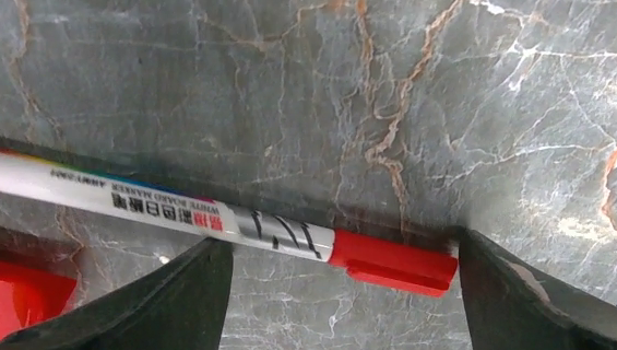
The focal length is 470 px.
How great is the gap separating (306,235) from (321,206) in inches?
0.40

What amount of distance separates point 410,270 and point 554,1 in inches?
3.36

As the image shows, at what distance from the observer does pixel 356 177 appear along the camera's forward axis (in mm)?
134

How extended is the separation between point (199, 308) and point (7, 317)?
6.9 centimetres

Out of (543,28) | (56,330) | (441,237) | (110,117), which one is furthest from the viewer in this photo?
(441,237)

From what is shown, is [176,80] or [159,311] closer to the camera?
[159,311]

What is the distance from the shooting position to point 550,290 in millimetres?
91

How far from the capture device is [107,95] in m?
0.123

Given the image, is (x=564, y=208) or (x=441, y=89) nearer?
(x=441, y=89)

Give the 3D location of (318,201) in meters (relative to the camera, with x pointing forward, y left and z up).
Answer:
(0.141, -0.003, -0.008)

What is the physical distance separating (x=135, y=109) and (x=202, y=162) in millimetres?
22

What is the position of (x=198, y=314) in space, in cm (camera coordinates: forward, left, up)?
(11.7, 2.7, -3.4)

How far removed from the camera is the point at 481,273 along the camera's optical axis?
0.390 ft

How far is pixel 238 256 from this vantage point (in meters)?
0.157

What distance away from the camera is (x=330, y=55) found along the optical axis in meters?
0.112

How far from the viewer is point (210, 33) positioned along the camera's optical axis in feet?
0.363

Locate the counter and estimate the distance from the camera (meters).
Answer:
(535, 50), 0.107 meters

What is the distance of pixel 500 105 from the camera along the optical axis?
11.7 centimetres
